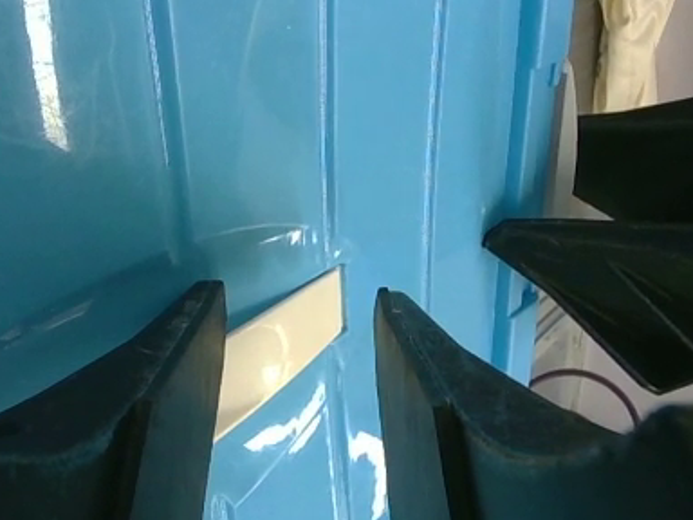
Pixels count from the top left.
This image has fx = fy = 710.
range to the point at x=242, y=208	14.3 centimetres
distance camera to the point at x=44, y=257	11.1 centimetres
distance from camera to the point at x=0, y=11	9.3 centimetres
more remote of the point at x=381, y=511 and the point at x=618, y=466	the point at x=381, y=511
